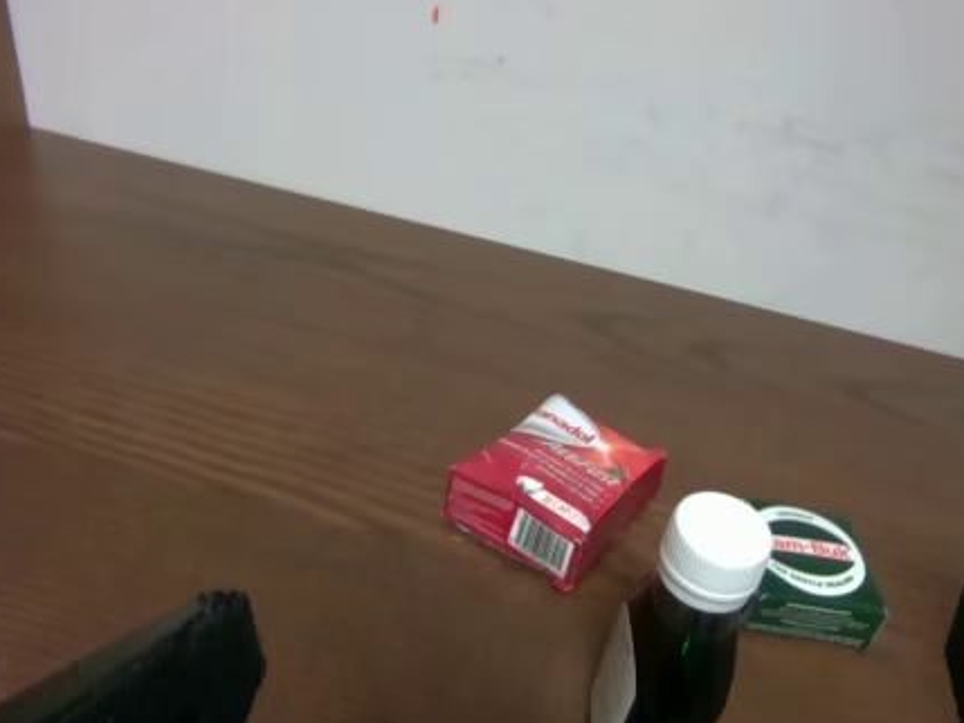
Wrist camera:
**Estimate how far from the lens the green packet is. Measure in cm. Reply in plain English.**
32.3 centimetres.

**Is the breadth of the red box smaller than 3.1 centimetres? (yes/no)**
no

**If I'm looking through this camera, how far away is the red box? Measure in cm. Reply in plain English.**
Roughly 31.8 centimetres.

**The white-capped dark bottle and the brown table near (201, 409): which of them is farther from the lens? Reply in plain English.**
That's the brown table.

